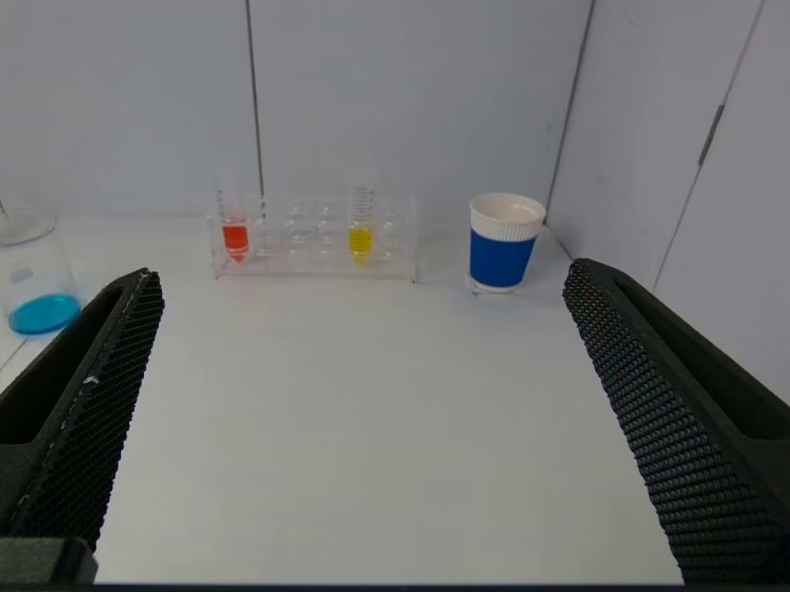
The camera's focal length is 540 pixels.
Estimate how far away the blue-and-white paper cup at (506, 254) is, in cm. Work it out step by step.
True size ≈ 10.9 cm
Endpoints: (506, 291), (508, 193)
Apparent size = √((508 − 506)² + (291 − 193)²) = 98 px
Depth = focal length × true size / apparent size = 540 × 10.9 / 98 = 60.1 cm
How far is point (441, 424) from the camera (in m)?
0.431
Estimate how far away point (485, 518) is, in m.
0.359
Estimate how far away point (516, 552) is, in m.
0.339
